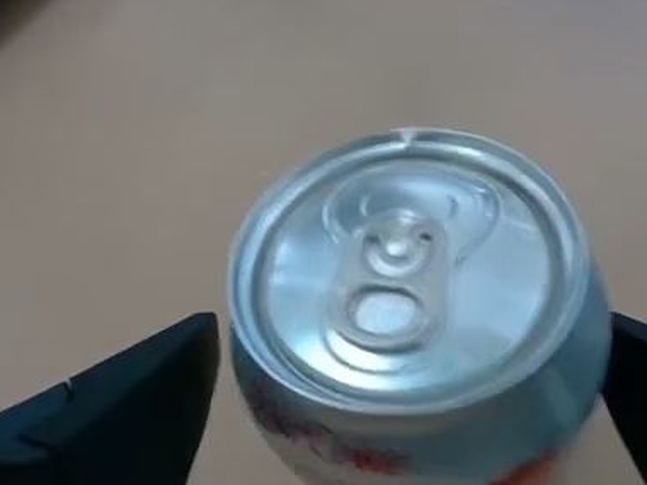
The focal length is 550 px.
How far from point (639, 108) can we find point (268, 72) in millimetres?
225

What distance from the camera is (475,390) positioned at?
73mm

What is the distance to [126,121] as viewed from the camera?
0.36m

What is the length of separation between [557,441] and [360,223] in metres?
0.04

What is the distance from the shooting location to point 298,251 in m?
0.09

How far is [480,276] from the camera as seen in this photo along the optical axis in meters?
0.09

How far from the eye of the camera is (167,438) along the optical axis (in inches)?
3.37

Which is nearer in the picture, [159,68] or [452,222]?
[452,222]

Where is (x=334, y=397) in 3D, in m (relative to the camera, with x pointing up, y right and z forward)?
(-0.022, 0.002, 0.078)

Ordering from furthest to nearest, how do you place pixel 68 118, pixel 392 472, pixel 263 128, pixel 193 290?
1. pixel 68 118
2. pixel 263 128
3. pixel 193 290
4. pixel 392 472

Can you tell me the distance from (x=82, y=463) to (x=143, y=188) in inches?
10.63

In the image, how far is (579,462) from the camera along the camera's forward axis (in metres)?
0.18

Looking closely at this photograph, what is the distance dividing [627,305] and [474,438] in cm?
17.0

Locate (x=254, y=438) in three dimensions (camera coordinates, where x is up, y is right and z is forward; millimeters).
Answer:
(-75, -26, 211)

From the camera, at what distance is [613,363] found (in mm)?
94

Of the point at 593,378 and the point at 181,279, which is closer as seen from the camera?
the point at 593,378

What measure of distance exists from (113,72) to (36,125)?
0.07 meters

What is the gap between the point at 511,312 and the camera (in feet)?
0.26

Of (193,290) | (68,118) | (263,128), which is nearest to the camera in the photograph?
(193,290)

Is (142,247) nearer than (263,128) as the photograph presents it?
Yes

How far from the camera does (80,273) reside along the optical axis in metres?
0.29

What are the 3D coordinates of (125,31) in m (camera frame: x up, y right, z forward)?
(0.168, -0.157, 0.444)
